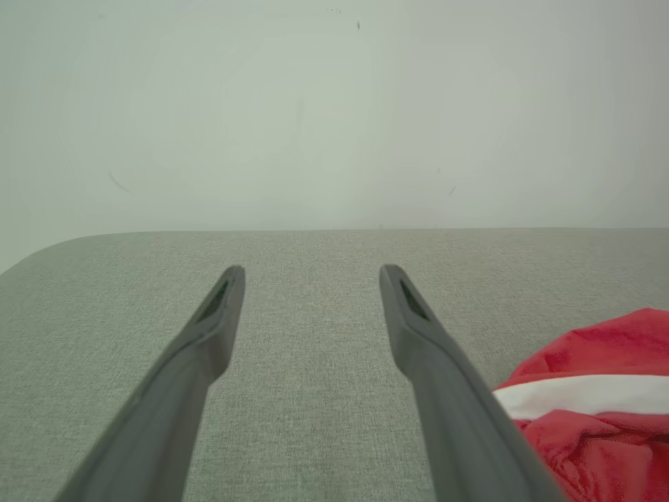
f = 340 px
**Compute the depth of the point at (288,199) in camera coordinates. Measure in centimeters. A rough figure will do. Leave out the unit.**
57

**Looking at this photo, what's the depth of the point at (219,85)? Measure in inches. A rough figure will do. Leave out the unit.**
19

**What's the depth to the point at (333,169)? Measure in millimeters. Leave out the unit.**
554

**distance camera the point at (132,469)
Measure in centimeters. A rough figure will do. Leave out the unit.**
5

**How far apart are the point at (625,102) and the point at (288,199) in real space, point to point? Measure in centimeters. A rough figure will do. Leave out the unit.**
56

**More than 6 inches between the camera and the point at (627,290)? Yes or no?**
yes

